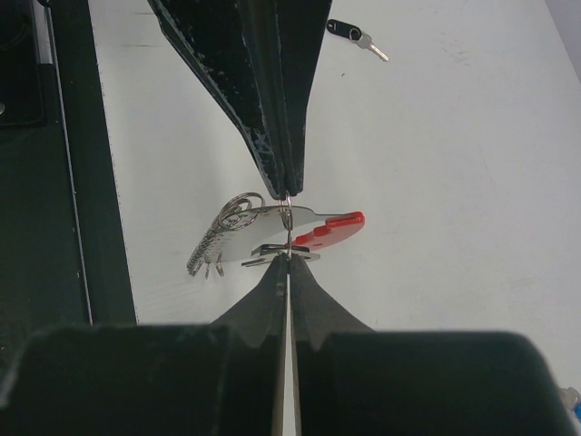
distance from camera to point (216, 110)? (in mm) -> Around 371 mm
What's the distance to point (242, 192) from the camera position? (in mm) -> Around 358 mm
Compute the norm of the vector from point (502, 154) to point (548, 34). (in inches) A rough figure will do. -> Around 11 in
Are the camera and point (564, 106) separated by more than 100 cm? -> No
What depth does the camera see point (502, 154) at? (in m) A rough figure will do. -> Around 0.48 m
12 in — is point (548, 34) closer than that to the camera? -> No
